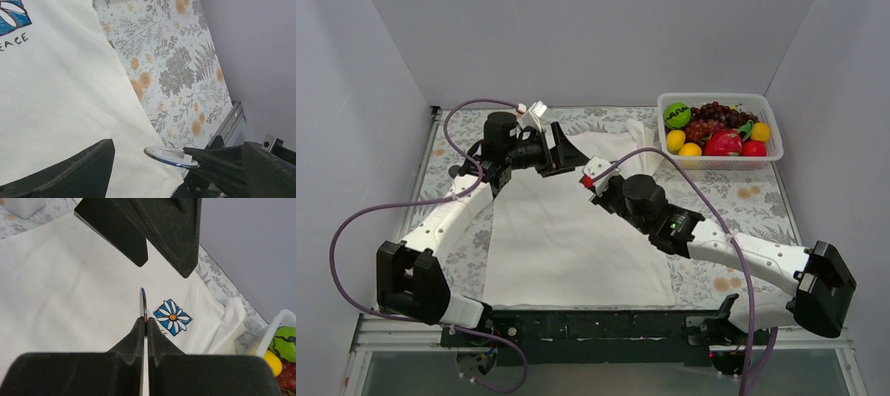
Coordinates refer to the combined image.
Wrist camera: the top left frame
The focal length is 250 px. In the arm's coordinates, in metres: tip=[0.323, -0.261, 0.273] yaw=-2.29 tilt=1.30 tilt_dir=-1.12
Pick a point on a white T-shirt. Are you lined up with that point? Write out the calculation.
White T-shirt: at (57, 107)
Spot straight below the gripper: (8, 155)
Offset right in the picture ≈ 0.051 m
Offset up in the picture ≈ 0.068 m
Picture right, in the arm's axes = (cos(yaw), sin(yaw)) = (cos(-2.29), sin(-2.29)) = (-0.659, -0.752)
Picture up, in the arm's axes = (-sin(yaw), cos(yaw)) = (0.752, -0.659)
Move = offset right · picture right + offset up · picture up = 0.051 · (-0.659, -0.752) + 0.068 · (0.752, -0.659) = (0.018, -0.083) m
New position = tip + move = (0.323, -0.261) + (0.018, -0.083) = (0.341, -0.344) m
Distance to move = √(0.018² + (-0.083)²) = 0.085 m
Lined up (within 0.02 m)? 0.085 ≥ 0.02, so no
